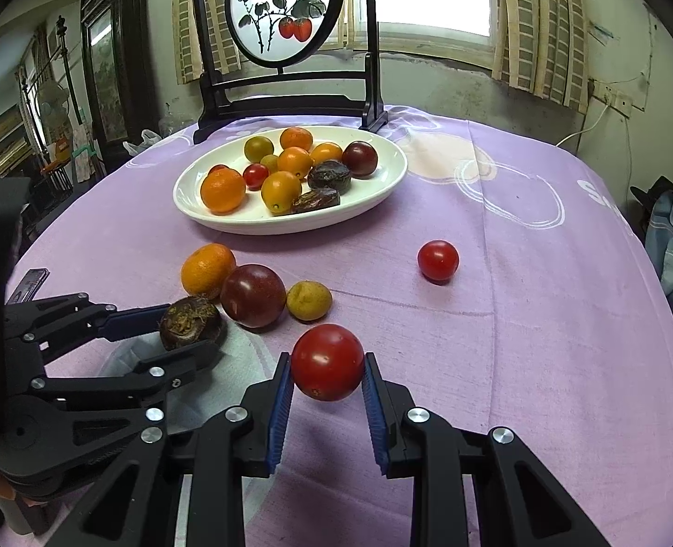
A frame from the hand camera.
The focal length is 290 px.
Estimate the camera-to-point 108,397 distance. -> 8.2 centimetres
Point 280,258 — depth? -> 22.6 centimetres
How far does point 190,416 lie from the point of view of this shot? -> 13.5 centimetres
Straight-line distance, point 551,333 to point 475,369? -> 7.4 centimetres
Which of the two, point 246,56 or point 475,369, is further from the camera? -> point 246,56
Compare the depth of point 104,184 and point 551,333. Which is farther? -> point 104,184
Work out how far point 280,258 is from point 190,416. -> 13.7 centimetres
